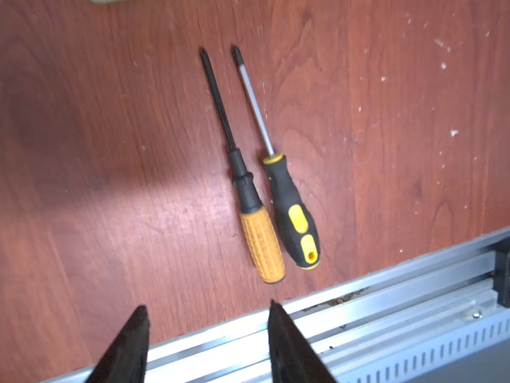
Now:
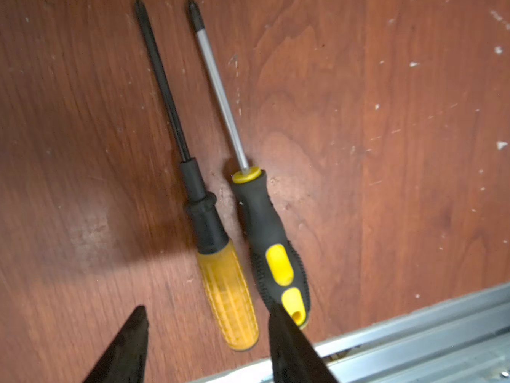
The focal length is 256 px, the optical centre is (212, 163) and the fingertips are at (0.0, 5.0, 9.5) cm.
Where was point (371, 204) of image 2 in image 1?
[361, 179]
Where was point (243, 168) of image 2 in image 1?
[271, 154]
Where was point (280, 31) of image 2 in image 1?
[292, 62]
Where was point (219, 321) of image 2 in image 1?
[257, 261]
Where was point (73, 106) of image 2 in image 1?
[160, 117]
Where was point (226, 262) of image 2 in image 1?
[262, 219]
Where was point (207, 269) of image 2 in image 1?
[249, 223]
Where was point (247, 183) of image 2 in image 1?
[274, 164]
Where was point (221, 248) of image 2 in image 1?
[257, 210]
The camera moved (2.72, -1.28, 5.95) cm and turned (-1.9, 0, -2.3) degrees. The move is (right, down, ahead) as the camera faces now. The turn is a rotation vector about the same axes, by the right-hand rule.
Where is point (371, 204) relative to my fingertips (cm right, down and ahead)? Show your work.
Match in image 1: (361, 179)
Lens distortion: small
Corrected for the turn = (361, 179) rotated by (1.9, 0, 2.3) degrees = (360, 176)
Disparity in y = 176 - 204 = -28 px
Pixels from centre = 176 - 163 = 13 px
Depth = (focal length * move down - pixels from centre * move ahead) / disparity = (256 * (-1.28) - 13 * 5.95) / (-28) = (-327.68 - 77.35) / (-28) = -405.03 / (-28) = 14.5 cm
Right of the camera = (x - centre x) * depth / focal length = (371 - 212) * 14.5 / 256 = 9.0 cm
Down from the camera = (y - centre y) * depth / focal length = (204 - 163) * 14.5 / 256 = 2.3 cm
From the fingertips = (right, down, depth) - fingertips = (9.0, 2.3, 14.5) - (0.0, 5.0, 9.5) = (9.0, -2.7, 5.0) cm
Between the fingers? no
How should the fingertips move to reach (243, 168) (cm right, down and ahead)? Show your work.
Match in image 1: (271, 154)
Lens distortion: small
Corrected for the turn = (271, 154) rotated by (1.9, 0, 2.3) degrees = (272, 148)
Disparity in x = 272 - 243 = 29 px
Pixels from centre = 272 - 212 = 60 px
Depth = (focal length * move right - pixels from centre * move ahead) / disparity = (256 * 2.72 - 60 * 5.95) / 29 = (696.32 - 357) / 29 = 339.32 / 29 = 11.7 cm
Right of the camera = (x - centre x) * depth / focal length = (243 - 212) * 11.7 / 256 = 1.4 cm
Down from the camera = (y - centre y) * depth / focal length = (168 - 163) * 11.7 / 256 = 0.2 cm
From the fingertips = (right, down, depth) - fingertips = (1.4, 0.2, 11.7) - (0.0, 5.0, 9.5) = (1.4, -4.8, 2.2) cm
Between the fingers? no
